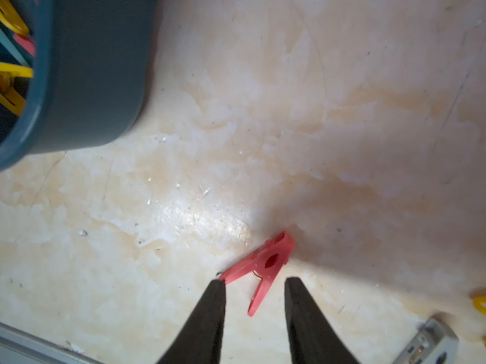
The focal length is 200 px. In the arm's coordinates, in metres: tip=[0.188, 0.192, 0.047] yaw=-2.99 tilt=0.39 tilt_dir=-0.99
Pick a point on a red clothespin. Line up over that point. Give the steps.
Red clothespin: pixel (265, 261)
Spot straight below the gripper: (267, 263)
Offset right in the picture ~ -0.002 m
Offset up in the picture ~ 0.001 m
Picture right, in the arm's axes = (cos(yaw), sin(yaw)) = (cos(-2.99), sin(-2.99)) = (-0.989, -0.151)
Picture up, in the arm's axes = (-sin(yaw), cos(yaw)) = (0.151, -0.989)
Move = offset right * picture right + offset up * picture up = -0.002 * (-0.989, -0.151) + 0.001 * (0.151, -0.989) = (0.002, -0.001) m
New position = tip + move = (0.188, 0.192) + (0.002, -0.001) = (0.190, 0.191) m
Length of the move = sqrt(0.002**2 + (-0.001)**2) = 0.002 m
Lined up to begin with (within 0.02 m)? 0.002 < 0.02, so yes
